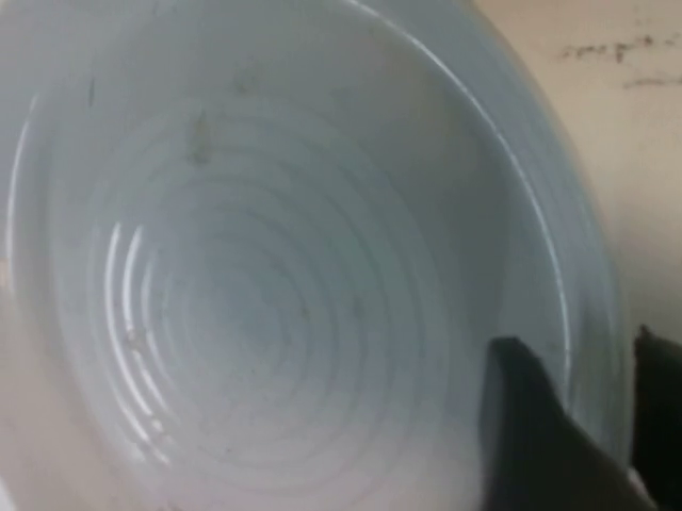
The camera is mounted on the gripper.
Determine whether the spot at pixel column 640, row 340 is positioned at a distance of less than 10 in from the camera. Yes
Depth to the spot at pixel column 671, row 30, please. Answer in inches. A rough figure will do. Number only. 5
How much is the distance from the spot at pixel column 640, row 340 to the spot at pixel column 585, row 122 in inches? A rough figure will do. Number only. 2
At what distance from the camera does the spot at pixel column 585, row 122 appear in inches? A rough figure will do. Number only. 5
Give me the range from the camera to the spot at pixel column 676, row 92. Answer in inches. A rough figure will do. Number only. 5
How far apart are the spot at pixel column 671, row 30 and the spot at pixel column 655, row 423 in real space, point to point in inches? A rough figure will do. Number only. 3
